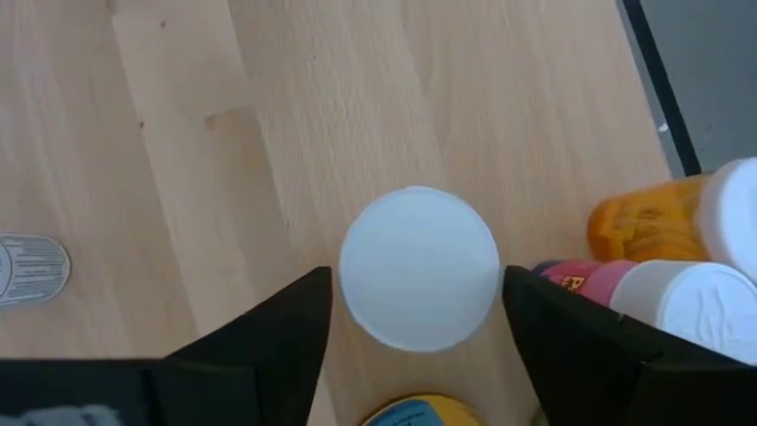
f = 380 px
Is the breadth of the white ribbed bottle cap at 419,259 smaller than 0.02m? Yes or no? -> no
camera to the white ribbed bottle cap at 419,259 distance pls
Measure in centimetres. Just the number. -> 10.0
